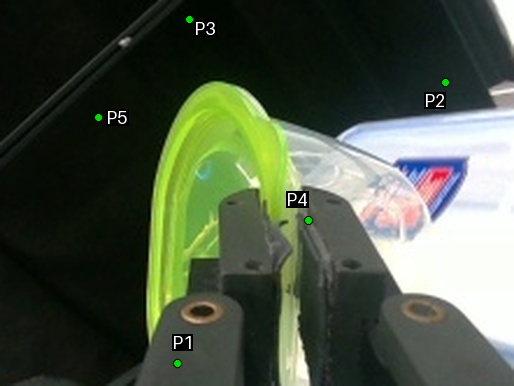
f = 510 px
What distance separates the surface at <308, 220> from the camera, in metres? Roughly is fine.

I'd estimate 0.1 metres.

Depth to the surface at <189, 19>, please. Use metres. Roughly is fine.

Its depth is about 1.3 metres.

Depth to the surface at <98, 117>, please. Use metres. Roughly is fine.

1.2 metres or so.

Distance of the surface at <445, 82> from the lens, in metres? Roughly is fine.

Depth: 1.5 metres.

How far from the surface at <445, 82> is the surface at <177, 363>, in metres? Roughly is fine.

About 1.6 metres.

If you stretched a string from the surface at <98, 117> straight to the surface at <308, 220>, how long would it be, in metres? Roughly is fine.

Roughly 1.2 metres in a straight line.

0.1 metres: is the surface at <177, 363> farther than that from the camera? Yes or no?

No.

